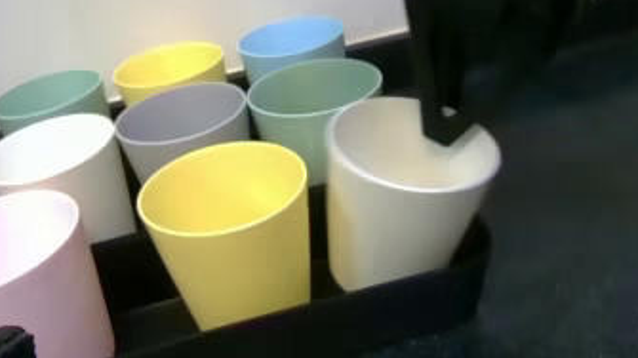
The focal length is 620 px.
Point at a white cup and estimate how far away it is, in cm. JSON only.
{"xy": [399, 214], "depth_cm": 26.1}
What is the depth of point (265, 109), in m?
0.37
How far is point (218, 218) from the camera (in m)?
0.31
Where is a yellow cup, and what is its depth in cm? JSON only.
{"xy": [227, 230], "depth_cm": 24.4}
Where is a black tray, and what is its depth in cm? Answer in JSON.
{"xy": [273, 347], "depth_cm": 28.0}
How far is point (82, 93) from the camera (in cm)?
43.7
